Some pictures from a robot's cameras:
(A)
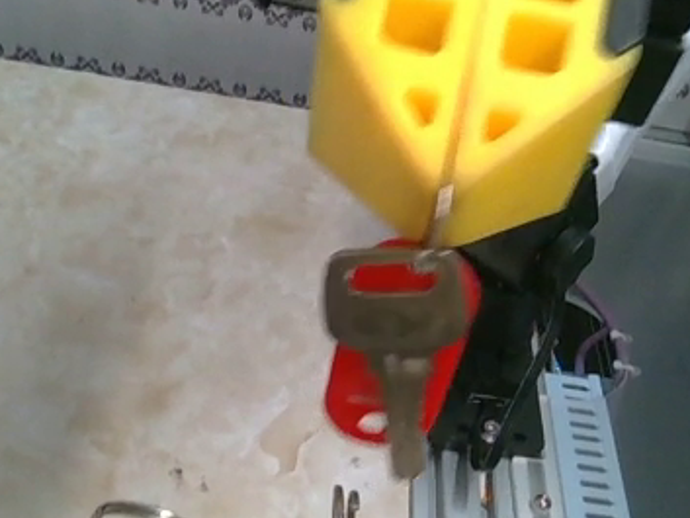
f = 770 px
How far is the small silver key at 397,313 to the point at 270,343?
14.5in
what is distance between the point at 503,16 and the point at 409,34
0.6in
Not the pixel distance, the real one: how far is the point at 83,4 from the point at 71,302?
14.1in
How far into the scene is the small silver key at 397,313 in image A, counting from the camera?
5.1in
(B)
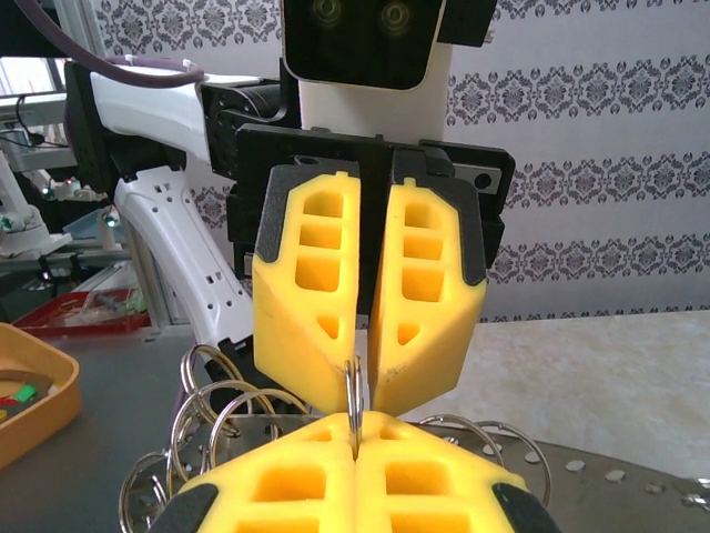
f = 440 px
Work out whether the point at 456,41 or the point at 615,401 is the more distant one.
The point at 615,401
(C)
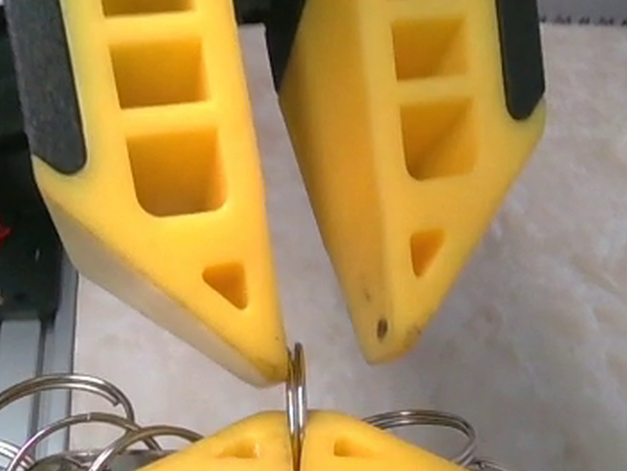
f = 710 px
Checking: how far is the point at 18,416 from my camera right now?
14.5in
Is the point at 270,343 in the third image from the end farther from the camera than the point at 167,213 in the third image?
Yes
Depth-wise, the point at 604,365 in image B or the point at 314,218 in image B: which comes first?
The point at 314,218 in image B
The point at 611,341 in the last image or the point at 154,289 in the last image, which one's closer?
The point at 154,289 in the last image
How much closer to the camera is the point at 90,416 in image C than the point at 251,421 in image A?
4.4in
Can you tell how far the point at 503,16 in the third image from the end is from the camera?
4.9in
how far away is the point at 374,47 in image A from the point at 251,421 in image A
13.8in
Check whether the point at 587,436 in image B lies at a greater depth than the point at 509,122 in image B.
No
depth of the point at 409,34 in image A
5.0in
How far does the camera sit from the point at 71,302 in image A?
19.2in
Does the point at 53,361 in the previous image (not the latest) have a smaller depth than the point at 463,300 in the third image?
No
